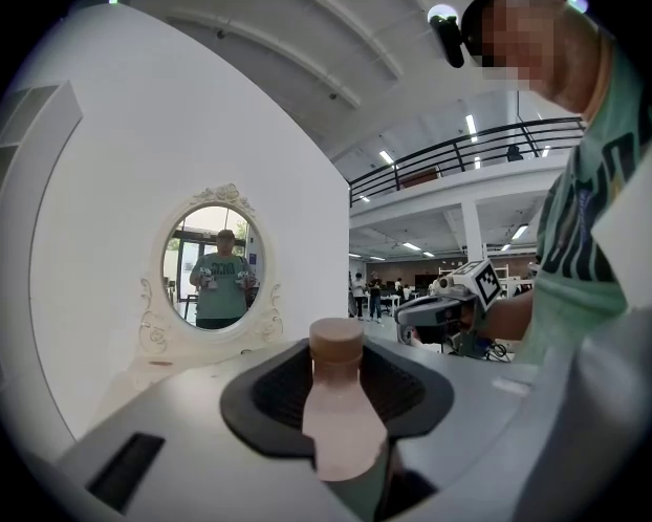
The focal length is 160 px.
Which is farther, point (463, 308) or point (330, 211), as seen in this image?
point (330, 211)

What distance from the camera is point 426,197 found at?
7.487 ft

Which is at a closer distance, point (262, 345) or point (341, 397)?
point (341, 397)

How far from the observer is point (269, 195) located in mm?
798

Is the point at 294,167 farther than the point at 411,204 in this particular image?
No

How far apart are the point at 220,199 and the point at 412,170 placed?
11.261 ft

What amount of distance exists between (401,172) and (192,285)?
3683mm

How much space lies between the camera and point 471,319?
198 millimetres

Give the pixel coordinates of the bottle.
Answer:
[338, 414]

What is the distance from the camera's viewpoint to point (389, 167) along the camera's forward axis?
2933 millimetres

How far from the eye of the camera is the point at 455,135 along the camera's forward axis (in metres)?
2.884

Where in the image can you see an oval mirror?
(212, 268)

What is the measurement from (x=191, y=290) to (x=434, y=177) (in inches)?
140.29

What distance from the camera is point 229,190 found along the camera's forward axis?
2.071 ft

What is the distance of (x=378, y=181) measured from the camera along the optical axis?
126.81 inches

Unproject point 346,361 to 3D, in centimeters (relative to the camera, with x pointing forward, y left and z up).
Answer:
(8.2, -1.2, -5.8)

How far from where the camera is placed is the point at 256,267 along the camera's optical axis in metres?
0.769

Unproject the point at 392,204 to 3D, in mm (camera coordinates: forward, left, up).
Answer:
(2771, -1257, 1069)

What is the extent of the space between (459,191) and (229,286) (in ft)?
9.828
